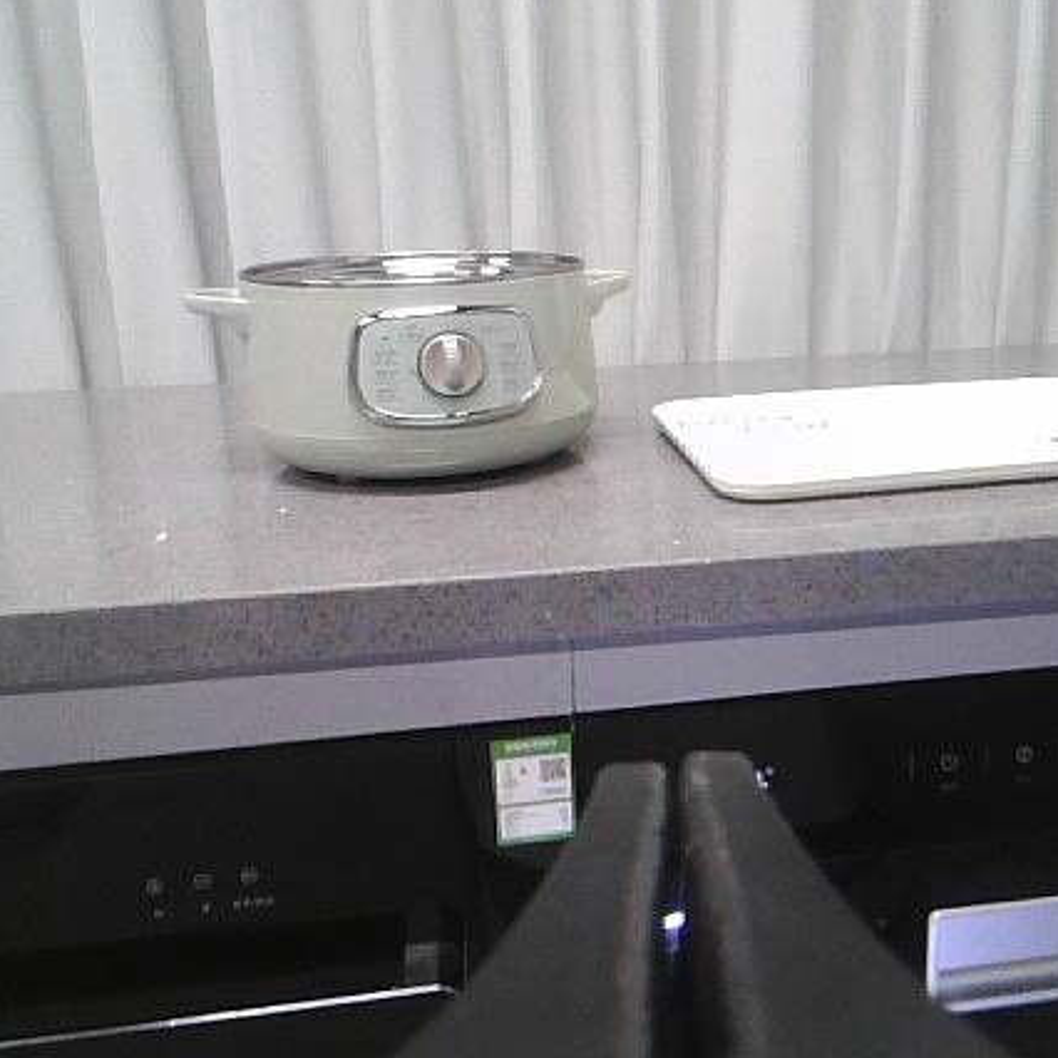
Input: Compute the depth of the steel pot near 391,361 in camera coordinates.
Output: 75.6 centimeters
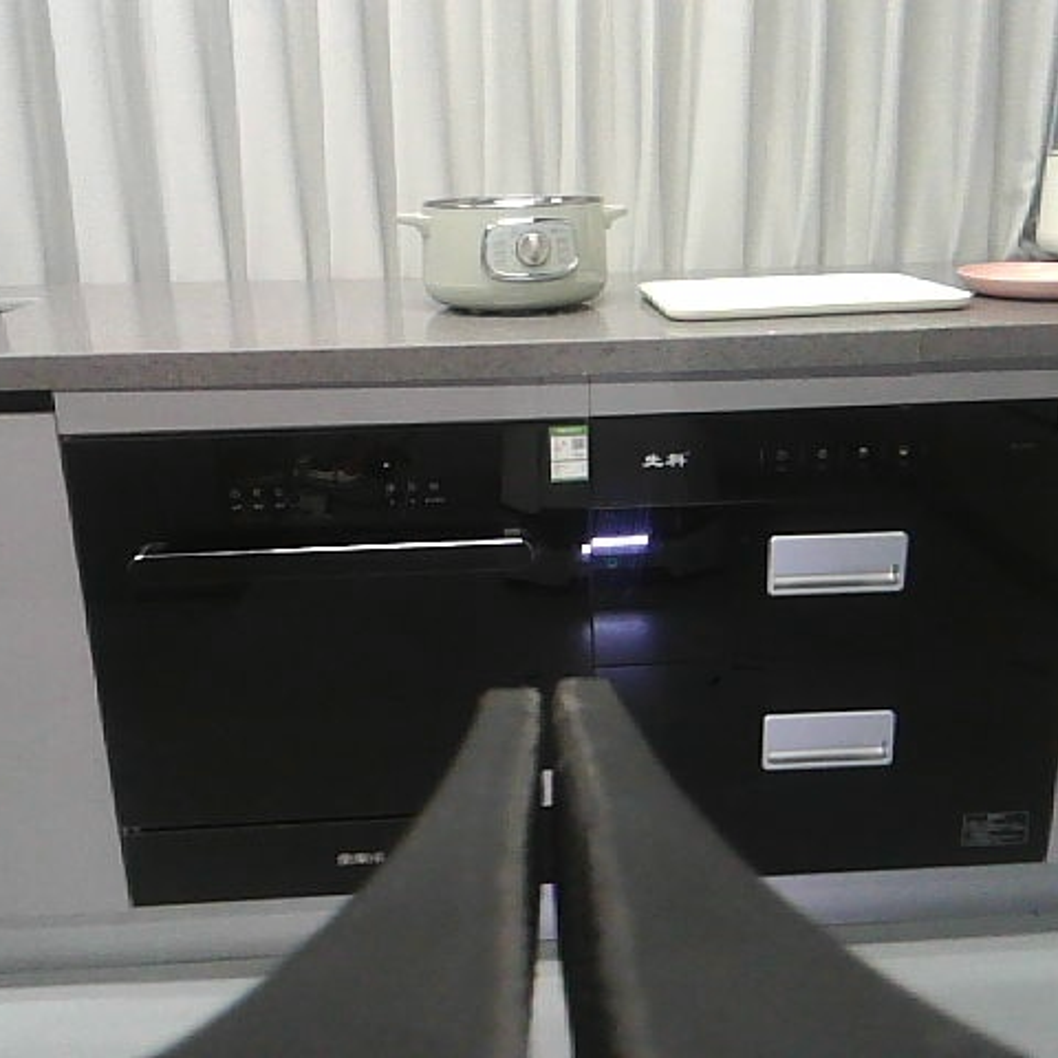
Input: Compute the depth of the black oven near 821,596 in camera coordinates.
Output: 130.3 centimeters
